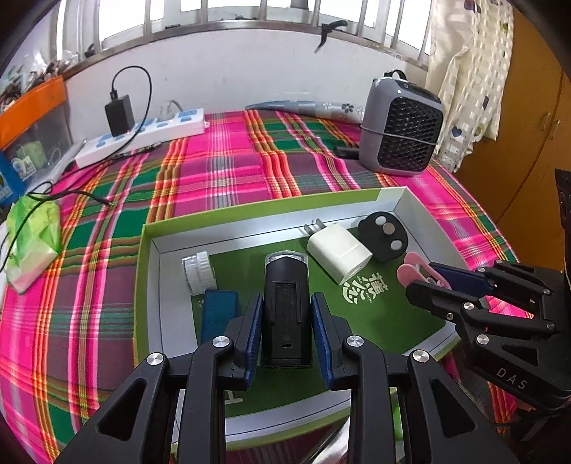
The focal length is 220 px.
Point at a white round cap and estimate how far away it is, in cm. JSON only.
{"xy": [198, 271], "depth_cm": 12.7}
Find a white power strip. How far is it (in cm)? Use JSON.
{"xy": [143, 134], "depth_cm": 26.4}
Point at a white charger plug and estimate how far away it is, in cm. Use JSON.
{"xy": [339, 253], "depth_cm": 15.1}
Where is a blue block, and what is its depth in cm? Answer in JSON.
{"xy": [218, 314], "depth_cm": 12.1}
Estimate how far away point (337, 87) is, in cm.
49.9
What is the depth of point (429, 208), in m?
0.232
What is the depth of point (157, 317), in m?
0.125
